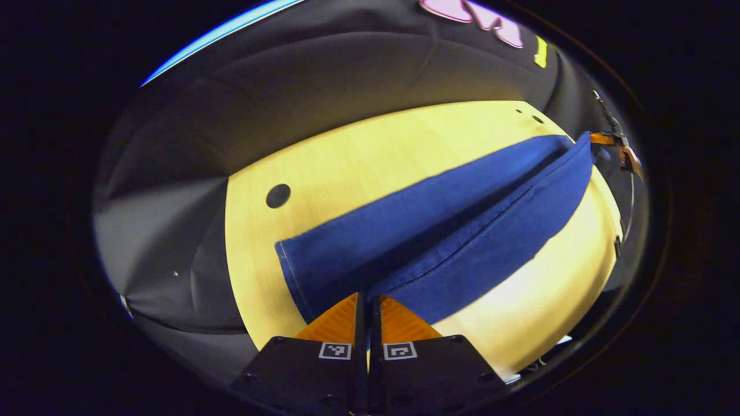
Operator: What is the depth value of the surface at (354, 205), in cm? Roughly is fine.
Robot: Looks like 24 centimetres.
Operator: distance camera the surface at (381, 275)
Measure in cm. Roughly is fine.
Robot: Looks like 19 centimetres.
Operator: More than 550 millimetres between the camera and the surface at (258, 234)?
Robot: no
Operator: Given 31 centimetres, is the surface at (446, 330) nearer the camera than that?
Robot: yes
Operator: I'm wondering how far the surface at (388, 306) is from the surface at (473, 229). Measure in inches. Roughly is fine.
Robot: The distance is about 6 inches.
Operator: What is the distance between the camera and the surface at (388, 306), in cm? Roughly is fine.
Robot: About 12 centimetres.
